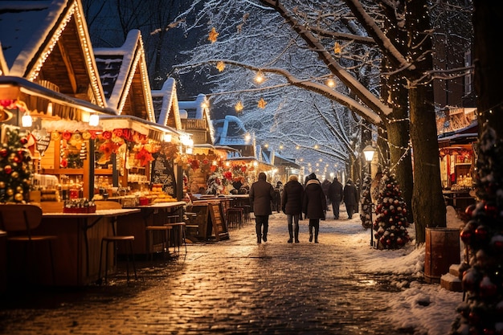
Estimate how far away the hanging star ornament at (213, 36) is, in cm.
1341.4
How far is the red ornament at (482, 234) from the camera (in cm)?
650.0
